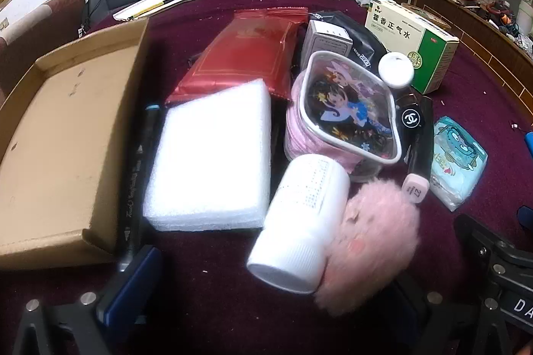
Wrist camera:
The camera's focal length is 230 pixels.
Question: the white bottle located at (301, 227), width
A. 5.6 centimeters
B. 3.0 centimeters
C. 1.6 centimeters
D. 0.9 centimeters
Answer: B

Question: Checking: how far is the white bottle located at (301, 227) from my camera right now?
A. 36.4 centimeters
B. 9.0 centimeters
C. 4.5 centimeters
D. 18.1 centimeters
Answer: B

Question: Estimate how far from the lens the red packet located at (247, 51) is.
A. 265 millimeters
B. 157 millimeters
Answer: B

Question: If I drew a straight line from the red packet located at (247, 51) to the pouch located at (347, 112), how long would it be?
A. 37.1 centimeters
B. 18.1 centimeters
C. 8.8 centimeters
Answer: C

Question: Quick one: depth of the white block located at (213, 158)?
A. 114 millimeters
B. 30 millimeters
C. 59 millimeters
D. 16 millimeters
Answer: A

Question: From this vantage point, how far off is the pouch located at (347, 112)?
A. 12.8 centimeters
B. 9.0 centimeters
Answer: A

